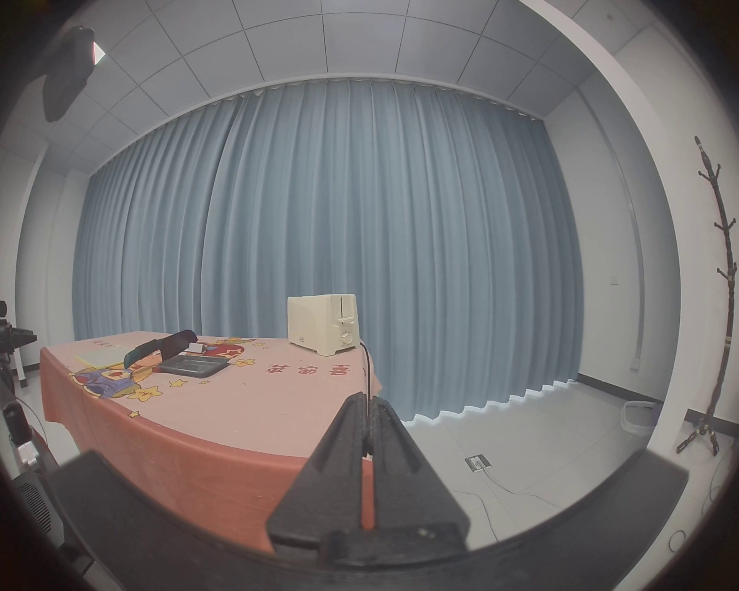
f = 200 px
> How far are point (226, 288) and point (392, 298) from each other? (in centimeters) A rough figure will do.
Straight line: 107 centimeters.
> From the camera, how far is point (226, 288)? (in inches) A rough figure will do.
Maybe 44 inches.
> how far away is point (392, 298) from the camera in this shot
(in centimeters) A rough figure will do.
Roughly 123 centimeters from the viewpoint.
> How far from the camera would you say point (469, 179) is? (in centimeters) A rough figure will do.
About 120 centimeters.
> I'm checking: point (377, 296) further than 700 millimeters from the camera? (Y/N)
Y
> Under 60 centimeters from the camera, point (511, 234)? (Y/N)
N
